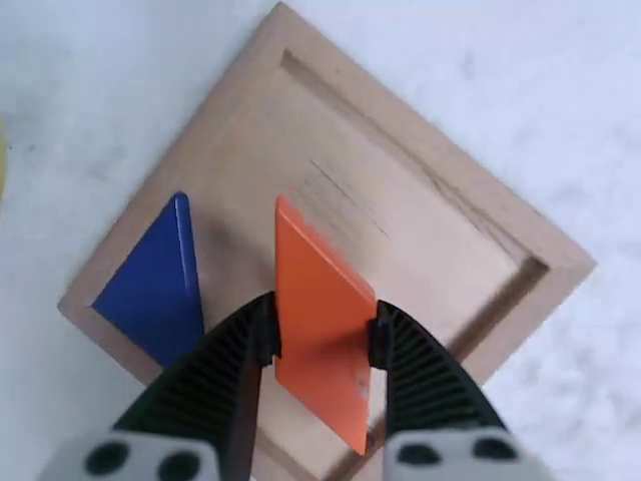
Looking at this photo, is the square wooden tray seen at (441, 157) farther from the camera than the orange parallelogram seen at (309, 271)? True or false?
True
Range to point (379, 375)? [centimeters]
About 14.5cm
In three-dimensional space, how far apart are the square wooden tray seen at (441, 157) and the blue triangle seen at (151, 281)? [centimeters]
About 9.8cm
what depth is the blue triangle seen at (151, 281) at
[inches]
About 5.7in
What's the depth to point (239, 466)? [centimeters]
About 8.5cm
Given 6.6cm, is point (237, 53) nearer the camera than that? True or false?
False
